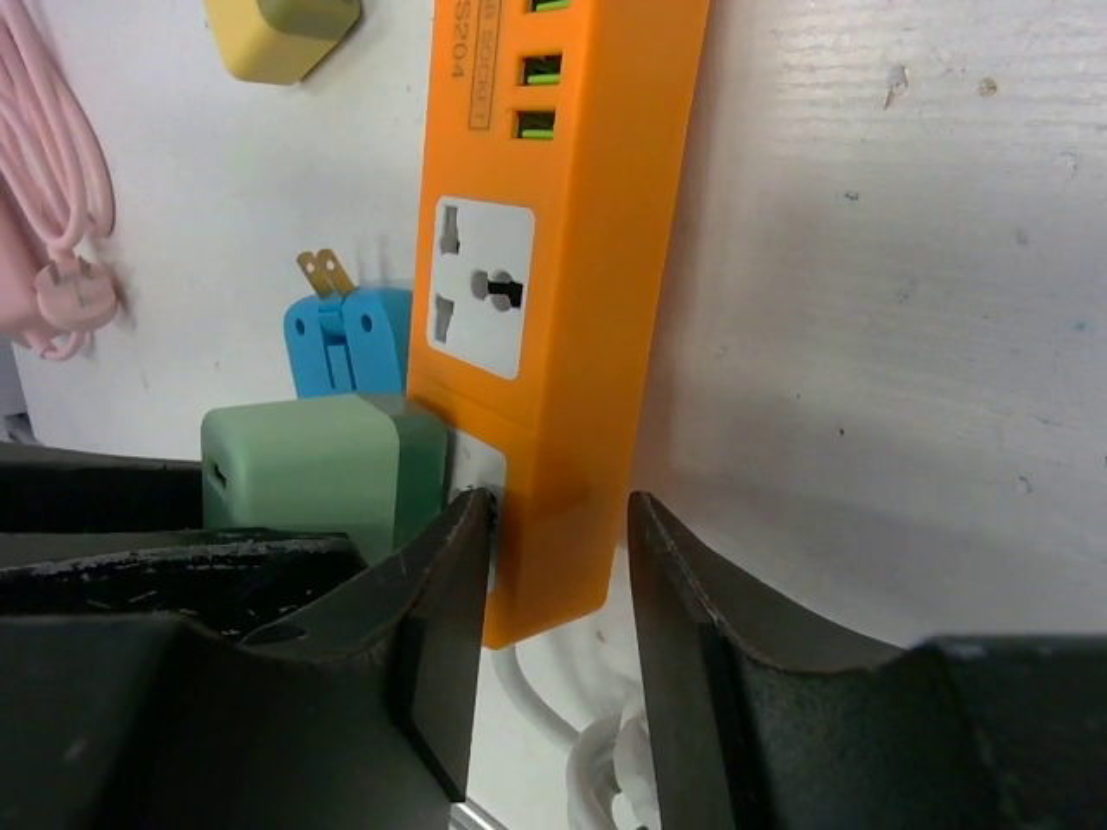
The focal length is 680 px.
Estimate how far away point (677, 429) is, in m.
0.172
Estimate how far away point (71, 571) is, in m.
0.102
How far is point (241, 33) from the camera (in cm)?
20.0
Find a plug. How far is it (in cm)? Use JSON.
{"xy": [320, 476], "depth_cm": 13.0}
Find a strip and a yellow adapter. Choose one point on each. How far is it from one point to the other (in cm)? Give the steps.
Strip: at (545, 260), depth ≈ 12.5 cm
Yellow adapter: at (279, 35), depth ≈ 19.6 cm
Offset in the image plane ≈ 11.6 cm
Depth offset = 19.6 - 12.5 = 7.1 cm
Distance = √(offset in the image plane² + depth offset²) = √(11.6² + 7.1²) = 13.6 cm
